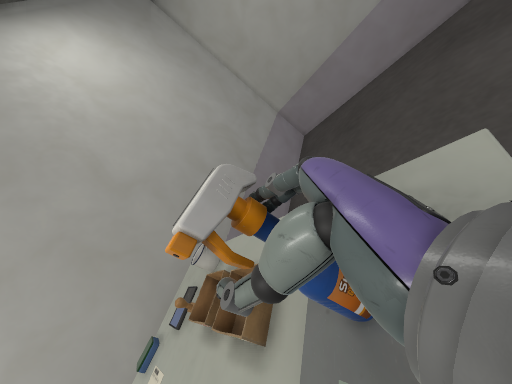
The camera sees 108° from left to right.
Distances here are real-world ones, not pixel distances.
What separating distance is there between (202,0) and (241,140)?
1560 mm

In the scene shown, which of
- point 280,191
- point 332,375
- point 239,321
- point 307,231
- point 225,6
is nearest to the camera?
point 307,231

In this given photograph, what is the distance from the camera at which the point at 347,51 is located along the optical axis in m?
2.024

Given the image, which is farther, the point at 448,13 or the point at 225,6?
the point at 225,6

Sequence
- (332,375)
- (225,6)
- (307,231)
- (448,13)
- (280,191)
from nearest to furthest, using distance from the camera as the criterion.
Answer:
1. (307,231)
2. (280,191)
3. (332,375)
4. (448,13)
5. (225,6)

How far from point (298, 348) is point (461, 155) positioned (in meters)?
0.337

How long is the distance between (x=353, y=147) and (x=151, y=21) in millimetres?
2515

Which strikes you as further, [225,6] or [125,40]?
[225,6]

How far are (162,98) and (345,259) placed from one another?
2.086m

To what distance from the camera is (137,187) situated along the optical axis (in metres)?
1.320

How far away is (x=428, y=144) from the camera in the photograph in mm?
1160

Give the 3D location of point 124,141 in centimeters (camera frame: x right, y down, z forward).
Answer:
(-97.3, -37.4, 139.2)

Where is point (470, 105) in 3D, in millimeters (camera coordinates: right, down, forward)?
(1234, -498, 1082)

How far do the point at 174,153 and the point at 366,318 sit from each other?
65.52 inches

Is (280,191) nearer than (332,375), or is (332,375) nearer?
(280,191)

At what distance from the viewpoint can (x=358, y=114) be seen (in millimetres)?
2001

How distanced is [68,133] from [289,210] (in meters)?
1.886

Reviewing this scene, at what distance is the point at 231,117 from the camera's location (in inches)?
85.17

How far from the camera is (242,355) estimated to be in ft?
1.153

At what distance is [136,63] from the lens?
1.720 metres

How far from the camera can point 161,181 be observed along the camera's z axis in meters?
1.430

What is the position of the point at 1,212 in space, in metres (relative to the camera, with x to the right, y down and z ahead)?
(-1.259, 0.101, 0.930)

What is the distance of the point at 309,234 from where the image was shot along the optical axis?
78 mm
